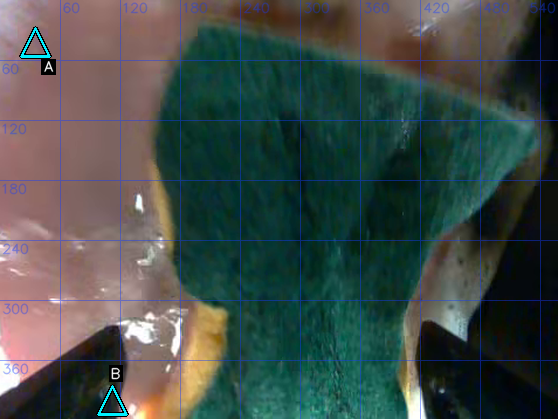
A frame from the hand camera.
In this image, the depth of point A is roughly 76 millimeters.
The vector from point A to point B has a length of 80 millimeters.
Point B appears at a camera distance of 88 millimeters.
